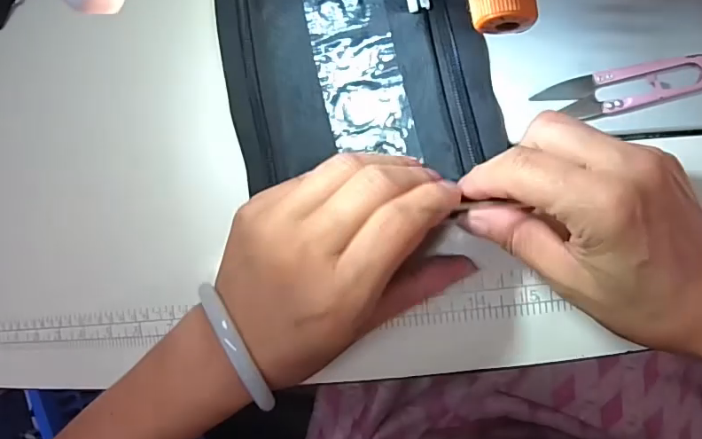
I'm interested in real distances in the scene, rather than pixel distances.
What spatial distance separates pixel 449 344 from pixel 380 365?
0.130ft

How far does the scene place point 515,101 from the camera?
0.876ft

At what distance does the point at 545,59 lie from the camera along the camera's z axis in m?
0.262

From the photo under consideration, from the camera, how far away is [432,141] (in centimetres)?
26.8

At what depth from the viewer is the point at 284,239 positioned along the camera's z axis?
21.8 cm

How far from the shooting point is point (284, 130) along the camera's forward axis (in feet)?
0.948

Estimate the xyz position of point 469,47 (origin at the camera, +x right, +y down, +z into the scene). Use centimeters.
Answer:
(5.9, -9.1, 27.1)

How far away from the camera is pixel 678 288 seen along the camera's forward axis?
7.18 inches

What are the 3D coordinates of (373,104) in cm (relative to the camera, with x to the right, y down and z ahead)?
(1.1, -5.9, 27.8)

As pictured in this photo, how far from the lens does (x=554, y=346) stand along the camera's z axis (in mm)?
259

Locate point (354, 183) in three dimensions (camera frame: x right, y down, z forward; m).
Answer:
(0.001, -0.014, 0.220)

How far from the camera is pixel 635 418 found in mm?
395

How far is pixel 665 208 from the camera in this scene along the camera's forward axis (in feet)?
0.596
